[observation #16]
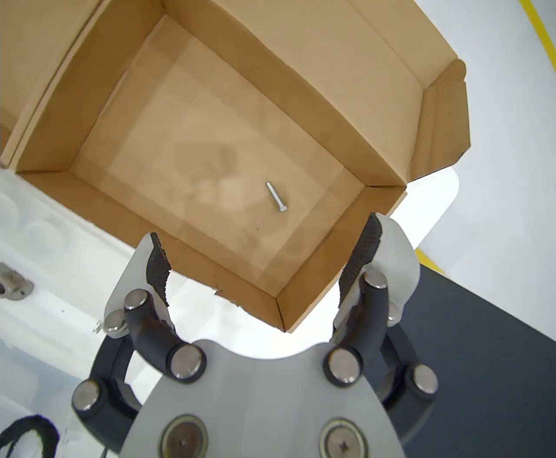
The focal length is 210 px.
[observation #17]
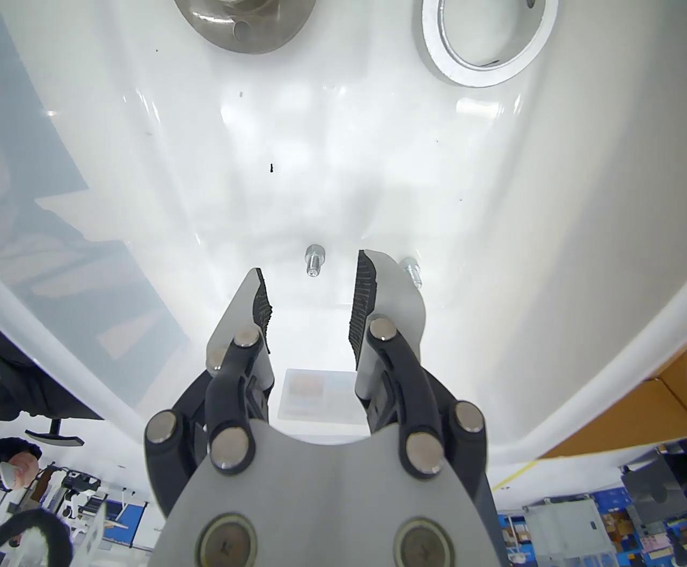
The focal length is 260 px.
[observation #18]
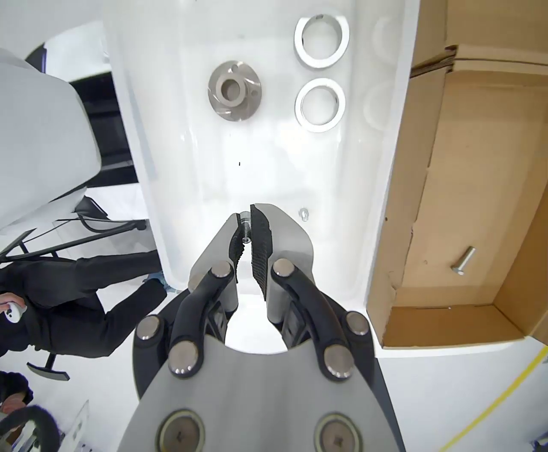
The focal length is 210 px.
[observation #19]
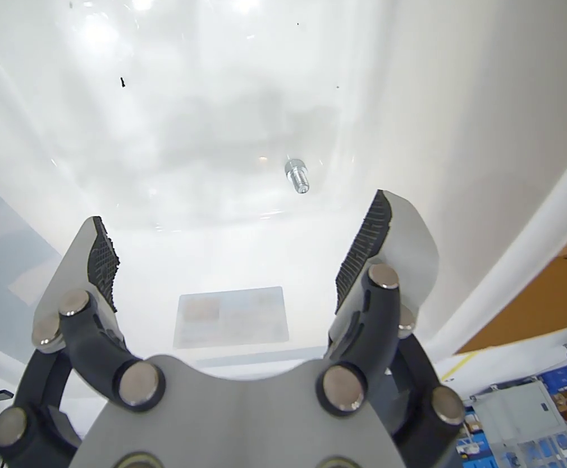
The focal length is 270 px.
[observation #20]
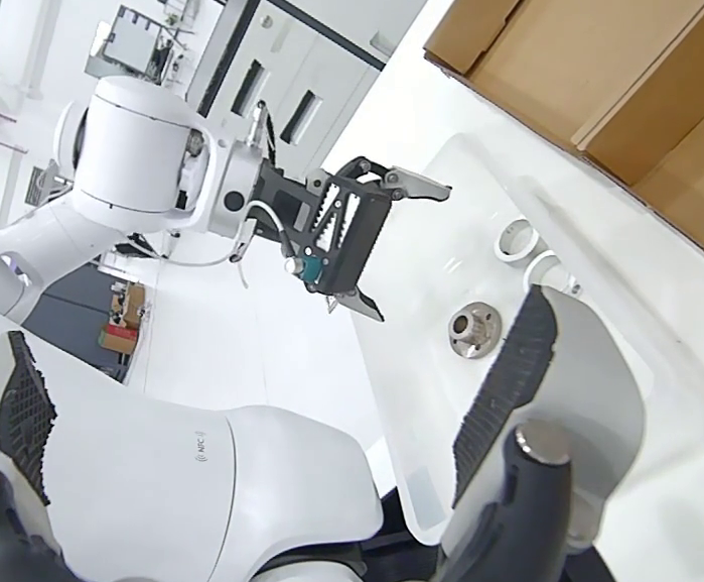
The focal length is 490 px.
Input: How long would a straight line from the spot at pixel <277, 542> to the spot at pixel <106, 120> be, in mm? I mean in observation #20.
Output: 418
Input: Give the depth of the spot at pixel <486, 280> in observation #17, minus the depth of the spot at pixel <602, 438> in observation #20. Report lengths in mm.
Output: 90
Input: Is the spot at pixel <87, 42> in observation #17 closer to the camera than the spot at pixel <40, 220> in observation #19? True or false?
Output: True.
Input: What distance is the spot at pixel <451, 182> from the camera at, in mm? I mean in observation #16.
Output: 293
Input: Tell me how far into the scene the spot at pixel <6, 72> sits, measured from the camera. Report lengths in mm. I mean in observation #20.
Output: 4930
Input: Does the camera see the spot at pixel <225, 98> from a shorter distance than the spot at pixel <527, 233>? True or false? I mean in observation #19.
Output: False.
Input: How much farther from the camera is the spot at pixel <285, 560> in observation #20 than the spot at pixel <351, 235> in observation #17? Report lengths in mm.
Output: 337
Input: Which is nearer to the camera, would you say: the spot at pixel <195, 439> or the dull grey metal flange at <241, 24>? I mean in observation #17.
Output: spot at pixel <195, 439>
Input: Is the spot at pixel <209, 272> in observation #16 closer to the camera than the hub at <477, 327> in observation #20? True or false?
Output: True.
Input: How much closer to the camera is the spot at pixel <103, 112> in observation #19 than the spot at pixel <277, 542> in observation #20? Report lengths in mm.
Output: 360
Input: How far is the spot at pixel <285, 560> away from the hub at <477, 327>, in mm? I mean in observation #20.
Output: 312
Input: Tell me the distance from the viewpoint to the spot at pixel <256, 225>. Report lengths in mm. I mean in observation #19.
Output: 195
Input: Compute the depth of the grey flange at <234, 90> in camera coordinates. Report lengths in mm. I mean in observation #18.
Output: 198
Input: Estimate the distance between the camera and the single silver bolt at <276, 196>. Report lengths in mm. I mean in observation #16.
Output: 257
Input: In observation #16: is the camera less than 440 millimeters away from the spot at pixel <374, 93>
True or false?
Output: True.
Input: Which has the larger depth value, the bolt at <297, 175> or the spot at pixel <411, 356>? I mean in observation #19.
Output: bolt at <297, 175>
